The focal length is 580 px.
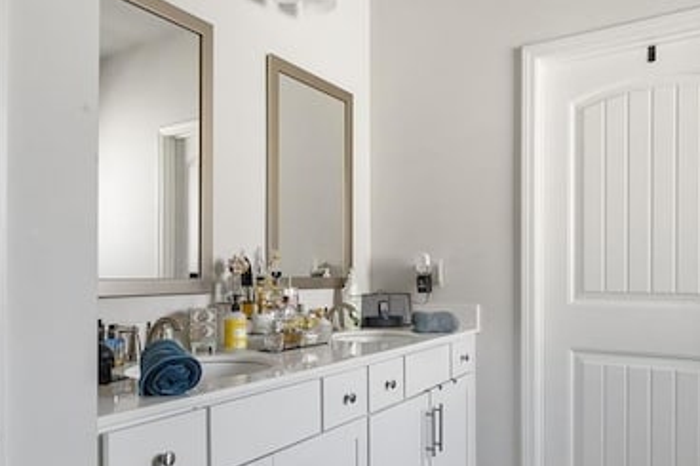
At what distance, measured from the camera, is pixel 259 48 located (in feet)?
7.05

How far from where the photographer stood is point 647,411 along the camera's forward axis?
2.27 m

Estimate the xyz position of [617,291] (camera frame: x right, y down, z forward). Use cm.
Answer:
(105, 24, 235)

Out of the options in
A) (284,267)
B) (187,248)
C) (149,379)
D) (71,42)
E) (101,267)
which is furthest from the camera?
(284,267)

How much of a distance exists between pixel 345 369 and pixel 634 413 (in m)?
1.36

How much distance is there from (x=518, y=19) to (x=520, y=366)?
145cm

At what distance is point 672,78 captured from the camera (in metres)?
2.29

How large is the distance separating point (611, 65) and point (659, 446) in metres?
1.49

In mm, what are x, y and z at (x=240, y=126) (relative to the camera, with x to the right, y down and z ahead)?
(-394, -377, 2039)

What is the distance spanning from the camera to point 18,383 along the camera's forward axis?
2.33ft

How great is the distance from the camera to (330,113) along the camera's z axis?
2.54m

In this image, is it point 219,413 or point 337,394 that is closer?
point 219,413

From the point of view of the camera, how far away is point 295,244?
2.28 metres

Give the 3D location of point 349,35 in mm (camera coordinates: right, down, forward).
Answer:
(-13, -914, 2712)

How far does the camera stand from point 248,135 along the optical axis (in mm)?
2071

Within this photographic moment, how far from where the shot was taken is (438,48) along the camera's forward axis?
106 inches

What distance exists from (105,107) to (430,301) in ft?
5.27

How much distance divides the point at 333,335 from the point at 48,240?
1546 mm

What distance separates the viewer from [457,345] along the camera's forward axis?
2299 millimetres

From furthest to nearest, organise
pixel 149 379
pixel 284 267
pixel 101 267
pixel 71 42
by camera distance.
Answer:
pixel 284 267 → pixel 101 267 → pixel 149 379 → pixel 71 42

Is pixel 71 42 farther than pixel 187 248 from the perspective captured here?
No

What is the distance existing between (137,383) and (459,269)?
1661 mm

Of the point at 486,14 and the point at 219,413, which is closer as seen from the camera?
the point at 219,413
